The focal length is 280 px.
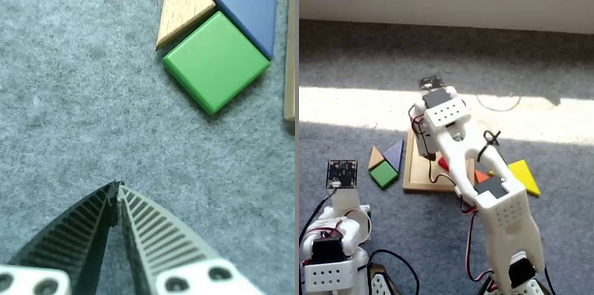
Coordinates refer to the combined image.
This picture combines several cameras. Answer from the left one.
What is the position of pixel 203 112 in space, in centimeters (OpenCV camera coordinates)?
(2.7, -1.7, 13.6)

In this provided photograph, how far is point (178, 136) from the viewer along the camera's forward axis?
5.31 inches

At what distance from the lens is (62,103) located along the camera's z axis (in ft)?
0.45

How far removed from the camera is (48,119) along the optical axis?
5.32 inches

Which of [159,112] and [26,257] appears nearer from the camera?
[26,257]

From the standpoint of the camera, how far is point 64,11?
140 mm

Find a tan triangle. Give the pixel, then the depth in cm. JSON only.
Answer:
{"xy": [184, 18], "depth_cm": 13.1}

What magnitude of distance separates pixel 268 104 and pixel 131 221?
0.291 ft

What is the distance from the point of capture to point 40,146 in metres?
0.13

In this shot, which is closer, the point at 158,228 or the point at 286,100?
the point at 158,228

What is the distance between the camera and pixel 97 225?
9.7cm

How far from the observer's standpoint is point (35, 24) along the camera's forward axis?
139mm

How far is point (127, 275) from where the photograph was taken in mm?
127

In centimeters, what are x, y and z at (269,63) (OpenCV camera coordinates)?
(5.5, -3.8, 13.0)

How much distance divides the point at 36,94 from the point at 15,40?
0.099 feet

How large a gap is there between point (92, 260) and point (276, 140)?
0.10 m

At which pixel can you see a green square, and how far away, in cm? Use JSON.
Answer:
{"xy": [217, 60], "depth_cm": 12.9}

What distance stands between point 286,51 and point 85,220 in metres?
0.12

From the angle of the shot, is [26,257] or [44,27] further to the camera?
[44,27]
